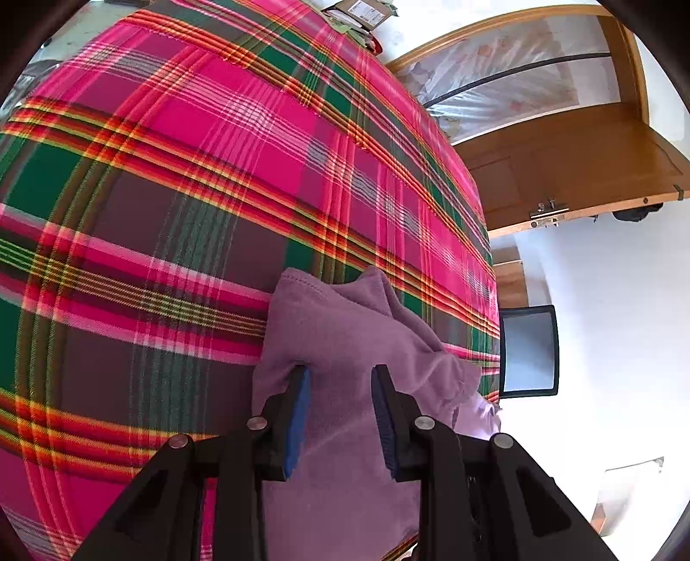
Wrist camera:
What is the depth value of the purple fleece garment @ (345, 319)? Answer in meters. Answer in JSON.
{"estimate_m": 0.135}

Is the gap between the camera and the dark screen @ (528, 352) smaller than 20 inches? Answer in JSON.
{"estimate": false}

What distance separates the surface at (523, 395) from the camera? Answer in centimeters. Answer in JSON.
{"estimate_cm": 94.3}

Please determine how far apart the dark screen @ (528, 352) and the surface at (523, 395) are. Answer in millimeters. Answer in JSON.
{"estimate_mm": 205}

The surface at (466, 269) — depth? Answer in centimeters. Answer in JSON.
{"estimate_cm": 38.5}

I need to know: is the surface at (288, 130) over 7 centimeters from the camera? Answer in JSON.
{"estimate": true}

